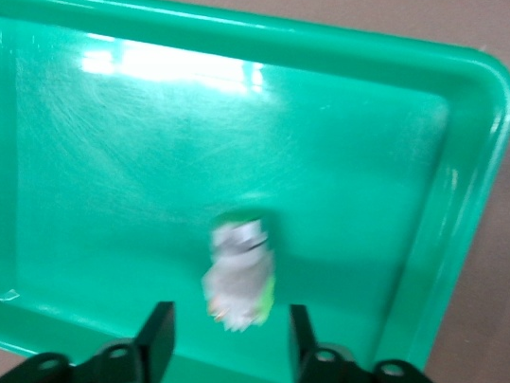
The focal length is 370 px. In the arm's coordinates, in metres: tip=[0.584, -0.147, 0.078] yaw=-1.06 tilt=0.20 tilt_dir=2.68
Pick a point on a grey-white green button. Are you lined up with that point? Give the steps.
Grey-white green button: pixel (242, 276)
Where the gripper would land: (251, 286)
Gap right in the image: about -0.005 m
Gap up in the image: about 0.005 m
Image right, in the arm's axes = (cos(yaw), sin(yaw)) = (cos(-1.06), sin(-1.06)) = (0.489, -0.872)
Image up, in the arm's axes = (-sin(yaw), cos(yaw)) = (0.872, 0.489)
Move = gap right * image right + gap up * image up = -0.005 * (0.489, -0.872) + 0.005 * (0.872, 0.489) = (0.002, 0.007) m
New position = tip + move = (0.584, -0.147) + (0.002, 0.007) = (0.586, -0.140) m
Distance to move = sqrt(0.002^2 + 0.007^2) = 0.007 m
Lined up (within 0.02 m)? 0.007 < 0.02, so yes
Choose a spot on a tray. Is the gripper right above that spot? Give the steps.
Tray: pixel (61, 119)
Where the gripper would land: (251, 286)
Gap right in the image: about -0.131 m
Gap up in the image: about 0.098 m
Image right, in the arm's axes = (cos(yaw), sin(yaw)) = (cos(-1.06), sin(-1.06)) = (0.489, -0.872)
Image up, in the arm's axes = (-sin(yaw), cos(yaw)) = (0.872, 0.489)
Move = gap right * image right + gap up * image up = -0.131 * (0.489, -0.872) + 0.098 * (0.872, 0.489) = (0.021, 0.162) m
New position = tip + move = (0.584, -0.147) + (0.021, 0.162) = (0.605, 0.015) m
Distance to move = sqrt(0.021^2 + 0.162^2) = 0.163 m
Lined up (within 0.02 m)? 0.163 >= 0.02, so no
